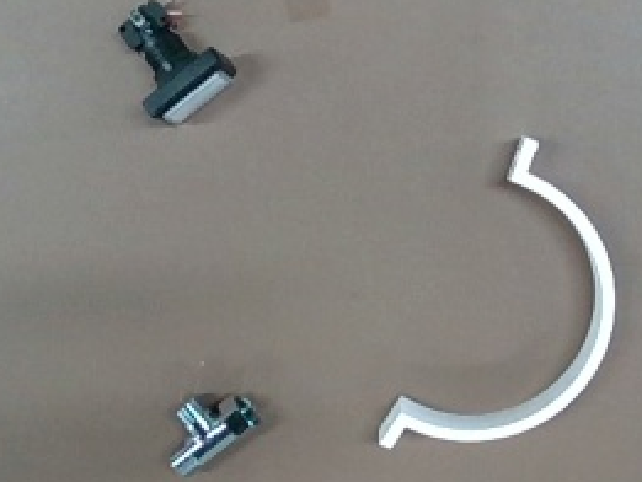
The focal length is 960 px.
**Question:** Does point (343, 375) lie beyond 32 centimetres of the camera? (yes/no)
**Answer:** yes

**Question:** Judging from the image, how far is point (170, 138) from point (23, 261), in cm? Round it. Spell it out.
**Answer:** twelve centimetres

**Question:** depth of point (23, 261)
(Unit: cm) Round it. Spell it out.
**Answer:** fifty-eight centimetres

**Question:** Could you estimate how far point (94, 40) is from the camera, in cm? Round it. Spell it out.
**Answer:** fifty-six centimetres

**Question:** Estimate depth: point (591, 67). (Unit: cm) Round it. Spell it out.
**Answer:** fifty-three centimetres

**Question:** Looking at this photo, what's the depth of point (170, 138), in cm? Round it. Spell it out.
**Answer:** fifty-six centimetres

